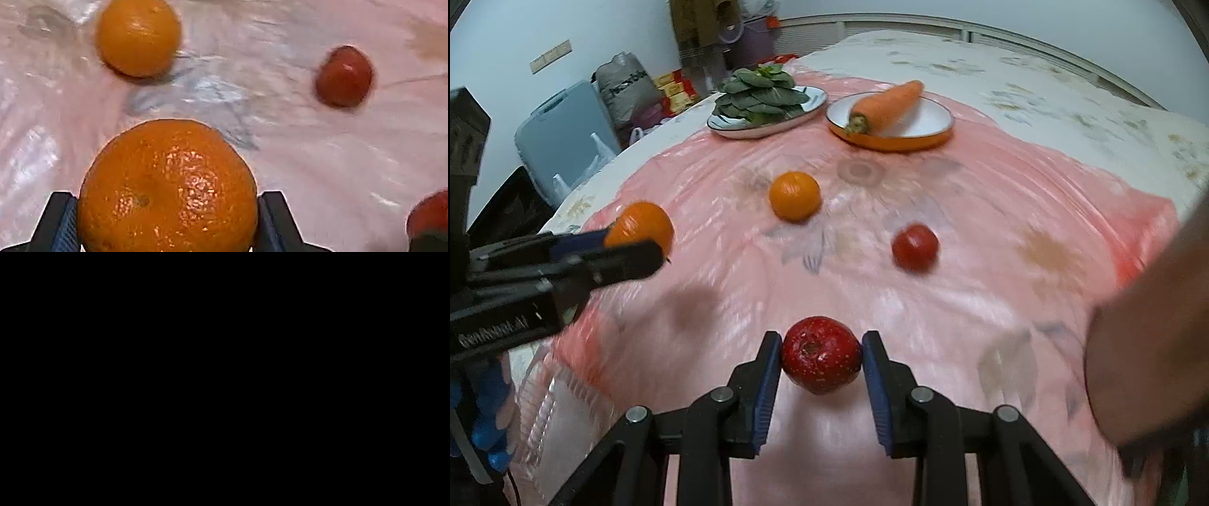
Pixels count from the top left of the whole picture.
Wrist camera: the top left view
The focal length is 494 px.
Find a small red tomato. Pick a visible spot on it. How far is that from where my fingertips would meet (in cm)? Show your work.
Where the fingertips would meet: at (161, 207), depth ≈ 13.1 cm
Small red tomato: at (344, 77), depth ≈ 25.9 cm
Ahead = object depth − fingertip depth = 25.9 − 13.1 = 12.8 cm
Right of the fingertips ≈ 10.1 cm
Down from the fingertips ≈ -3.6 cm
Straight-line distance = √(ahead² + right² + down²) = √(12.8² + 10.1² + (-3.6)²) = 16.7 cm
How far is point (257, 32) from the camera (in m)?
0.294
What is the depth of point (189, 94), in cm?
25.2
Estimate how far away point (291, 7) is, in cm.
31.6
